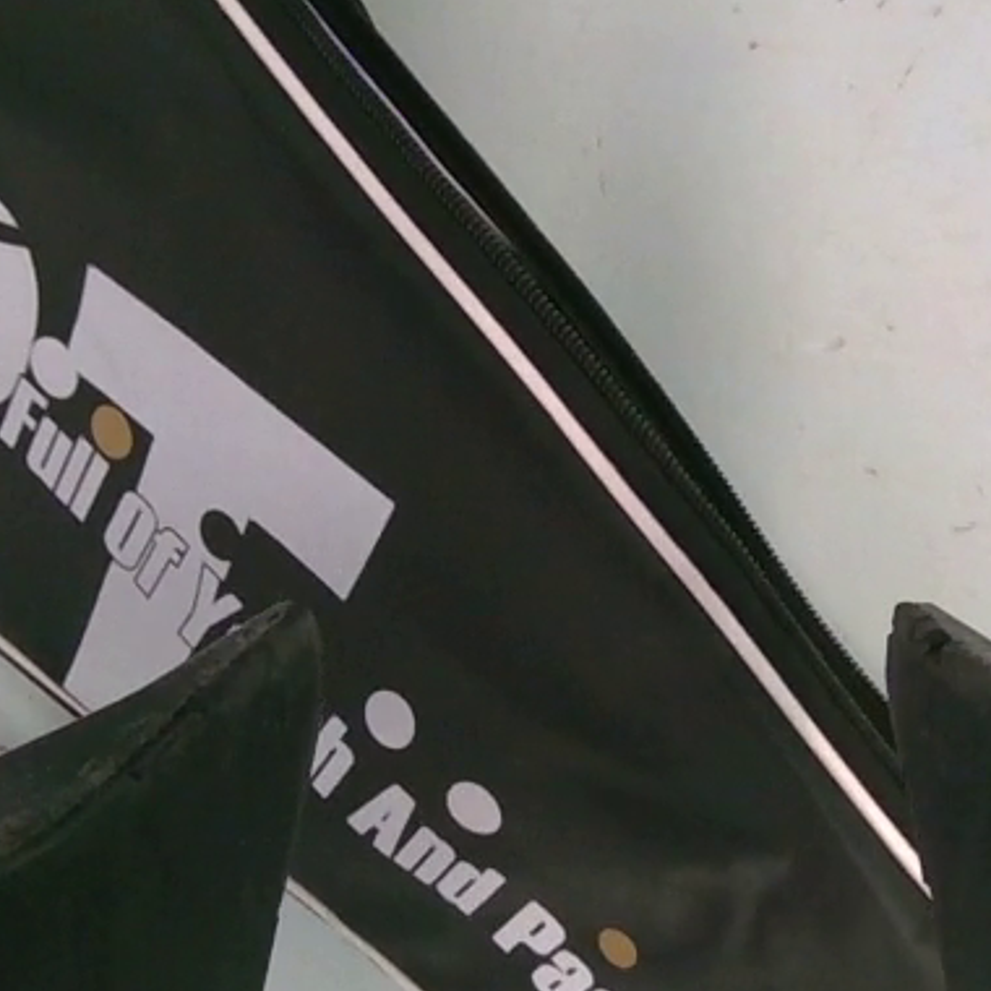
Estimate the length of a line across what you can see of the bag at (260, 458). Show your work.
Physical size ≈ 15.9 cm
Edge pixels: (55, 695), (496, 187)
Apparent size = √((496 - 55)² + (695 - 187)²) = 673 px
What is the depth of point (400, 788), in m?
0.227
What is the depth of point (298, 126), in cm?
19.4
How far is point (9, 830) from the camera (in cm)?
7.7
